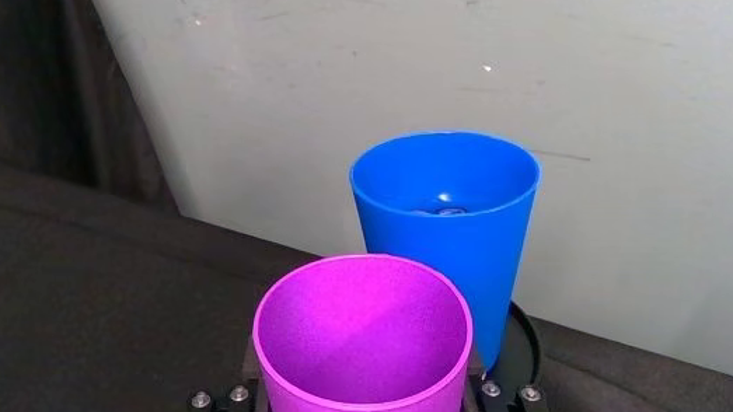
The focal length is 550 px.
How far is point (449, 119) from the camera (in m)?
0.61
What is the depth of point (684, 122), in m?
0.47
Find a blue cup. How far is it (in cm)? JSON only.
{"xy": [443, 199], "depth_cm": 27.4}
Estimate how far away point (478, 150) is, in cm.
25.5
